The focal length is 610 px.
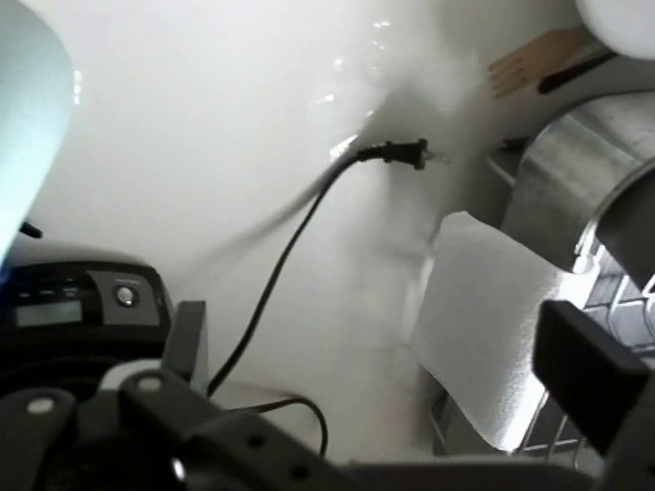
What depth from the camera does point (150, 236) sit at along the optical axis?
1.272 ft

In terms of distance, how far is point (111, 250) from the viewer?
15.21 inches

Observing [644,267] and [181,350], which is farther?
[644,267]

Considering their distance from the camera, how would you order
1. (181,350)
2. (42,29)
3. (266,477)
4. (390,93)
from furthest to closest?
(390,93)
(42,29)
(181,350)
(266,477)

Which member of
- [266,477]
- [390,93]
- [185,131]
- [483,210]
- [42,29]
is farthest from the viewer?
[483,210]

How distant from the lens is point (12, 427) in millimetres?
96

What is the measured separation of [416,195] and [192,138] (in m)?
0.16

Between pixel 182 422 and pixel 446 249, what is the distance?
1.034 ft

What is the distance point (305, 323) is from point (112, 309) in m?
0.16

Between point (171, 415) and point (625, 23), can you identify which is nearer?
point (171, 415)

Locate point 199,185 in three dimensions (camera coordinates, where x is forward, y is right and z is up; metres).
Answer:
(0.376, -0.080, 0.038)

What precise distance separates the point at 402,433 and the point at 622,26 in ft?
1.29

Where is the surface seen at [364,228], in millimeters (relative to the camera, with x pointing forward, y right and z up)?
(433, 25, 12)

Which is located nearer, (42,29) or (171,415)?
(171,415)

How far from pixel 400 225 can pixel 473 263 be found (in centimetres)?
7.6

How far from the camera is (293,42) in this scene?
341 mm

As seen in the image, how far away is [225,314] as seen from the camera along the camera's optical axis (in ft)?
1.46

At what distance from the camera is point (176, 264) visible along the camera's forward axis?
0.41 metres

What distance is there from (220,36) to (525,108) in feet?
0.67

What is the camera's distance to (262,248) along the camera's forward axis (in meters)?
0.42

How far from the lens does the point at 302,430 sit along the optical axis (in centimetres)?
55.2

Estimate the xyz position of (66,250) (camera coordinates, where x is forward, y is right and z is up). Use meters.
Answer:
(0.377, -0.168, -0.003)

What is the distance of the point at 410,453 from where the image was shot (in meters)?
0.62
